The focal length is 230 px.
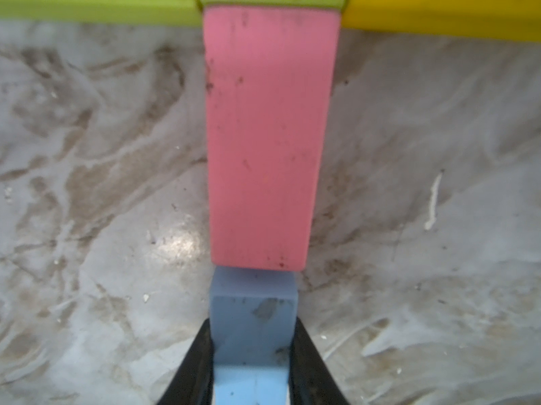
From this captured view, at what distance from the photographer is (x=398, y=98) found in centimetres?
6.7

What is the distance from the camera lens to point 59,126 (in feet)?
0.21

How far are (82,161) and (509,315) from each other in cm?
16.6

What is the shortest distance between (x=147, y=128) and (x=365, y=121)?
0.213 feet

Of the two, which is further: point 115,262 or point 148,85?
point 115,262

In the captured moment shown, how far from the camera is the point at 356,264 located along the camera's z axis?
0.285 feet

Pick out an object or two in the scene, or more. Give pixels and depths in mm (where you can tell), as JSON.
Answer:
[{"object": "lime green brick", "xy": [72, 12]}, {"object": "light blue brick", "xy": [254, 315], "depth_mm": 74}, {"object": "pink brick", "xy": [266, 140]}, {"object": "yellow brick", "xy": [459, 24]}]

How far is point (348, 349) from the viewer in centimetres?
10.3

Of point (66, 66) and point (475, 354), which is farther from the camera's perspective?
point (475, 354)

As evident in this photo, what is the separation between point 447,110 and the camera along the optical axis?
6.9 cm

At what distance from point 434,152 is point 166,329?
0.386 feet

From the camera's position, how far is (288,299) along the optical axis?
73 millimetres

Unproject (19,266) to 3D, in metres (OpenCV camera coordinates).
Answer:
(-0.100, 0.024, 0.083)

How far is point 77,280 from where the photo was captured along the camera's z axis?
86mm

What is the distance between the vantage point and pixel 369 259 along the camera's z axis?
0.09m

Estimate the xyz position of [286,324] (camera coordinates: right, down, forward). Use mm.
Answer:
(5, 37, 76)

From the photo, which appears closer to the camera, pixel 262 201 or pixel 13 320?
pixel 262 201

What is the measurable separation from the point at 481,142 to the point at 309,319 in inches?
3.17
